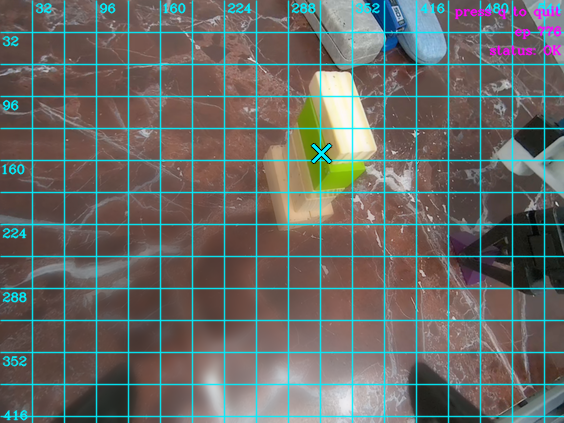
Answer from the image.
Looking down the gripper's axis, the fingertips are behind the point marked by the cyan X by 0.132 meters.
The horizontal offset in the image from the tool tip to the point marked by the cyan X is 0.035 meters right.
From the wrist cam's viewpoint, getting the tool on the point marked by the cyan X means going up.
